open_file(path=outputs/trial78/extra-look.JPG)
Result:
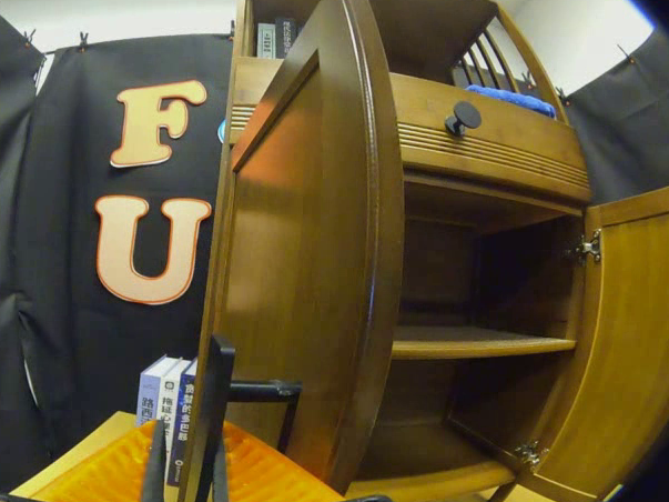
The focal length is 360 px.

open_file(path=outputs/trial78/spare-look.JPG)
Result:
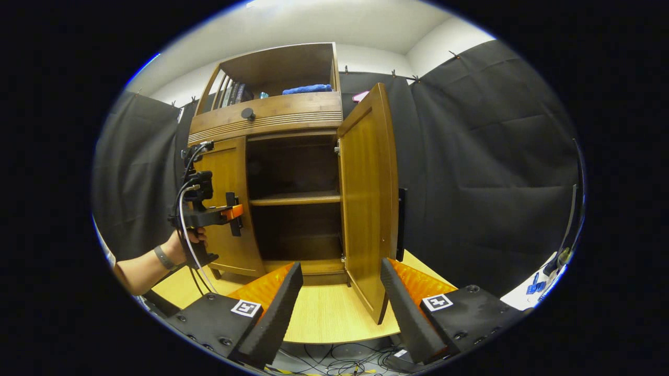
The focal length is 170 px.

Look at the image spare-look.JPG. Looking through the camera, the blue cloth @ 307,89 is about 47 cm away.
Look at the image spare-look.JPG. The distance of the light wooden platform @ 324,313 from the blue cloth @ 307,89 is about 82 cm.
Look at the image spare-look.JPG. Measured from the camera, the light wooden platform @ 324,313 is 37 cm away.
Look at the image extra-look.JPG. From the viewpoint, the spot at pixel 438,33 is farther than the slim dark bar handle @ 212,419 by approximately 59 cm.
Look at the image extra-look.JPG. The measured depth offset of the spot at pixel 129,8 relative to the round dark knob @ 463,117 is 55 cm.
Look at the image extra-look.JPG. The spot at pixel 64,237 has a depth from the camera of 72 cm.
